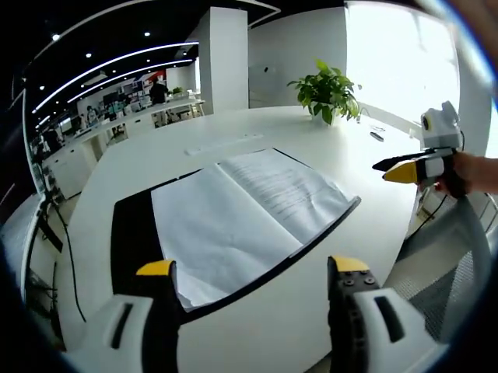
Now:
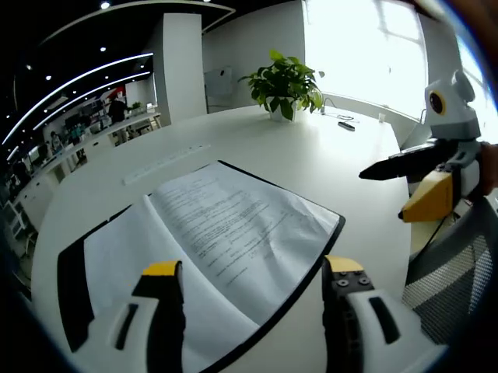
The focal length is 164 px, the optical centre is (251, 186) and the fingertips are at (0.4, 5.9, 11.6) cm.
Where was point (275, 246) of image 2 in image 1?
[315, 203]
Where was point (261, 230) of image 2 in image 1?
[305, 193]
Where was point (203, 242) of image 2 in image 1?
[268, 194]
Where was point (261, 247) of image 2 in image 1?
[306, 202]
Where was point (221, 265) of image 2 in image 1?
[280, 208]
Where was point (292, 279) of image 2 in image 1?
[324, 222]
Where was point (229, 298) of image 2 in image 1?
[285, 226]
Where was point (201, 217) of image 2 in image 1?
[264, 180]
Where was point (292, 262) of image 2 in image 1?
[325, 213]
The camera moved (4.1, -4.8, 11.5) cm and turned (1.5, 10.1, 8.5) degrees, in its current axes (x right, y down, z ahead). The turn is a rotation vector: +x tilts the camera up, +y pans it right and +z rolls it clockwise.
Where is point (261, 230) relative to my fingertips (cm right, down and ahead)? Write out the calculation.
Same point in image 1: (305, 193)
Lens distortion: small
Without the rotation = (305, 193) rotated by (-1.5, -10.1, -8.5) degrees = (275, 191)
Shift in y = 191 - 230 = -39 px
Pixels from centre = 191 - 186 = 5 px
Depth = (focal length * move down - pixels from centre * move ahead) / shift = (164 * (-4.8) - 5 * 11.5) / (-39) = (-787.2 - 57.5) / (-39) = -844.7 / (-39) = 21.7 cm
Right of the camera = (x - centre x) * depth / focal length = (261 - 251) * 21.7 / 164 = 1.3 cm
Down from the camera = (y - centre y) * depth / focal length = (230 - 186) * 21.7 / 164 = 5.8 cm
From the fingertips = (right, down, depth) - fingertips = (1.3, 5.8, 21.7) - (0.4, 5.9, 11.6) = (0.9, -0.1, 10.1) cm
Between the fingers? no
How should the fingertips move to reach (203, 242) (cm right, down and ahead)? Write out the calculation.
Same point in image 1: (268, 194)
Lens distortion: too large to triangulate
Depth by eye: about 19.6 cm
Right of the camera: about -6.1 cm
Down from the camera: about 7.2 cm
From the fingertips = (right, down, depth) - fingertips = (-6.1, 7.2, 19.6) - (0.4, 5.9, 11.6) = (-6.5, 1.3, 8.0) cm
Between the fingers? no
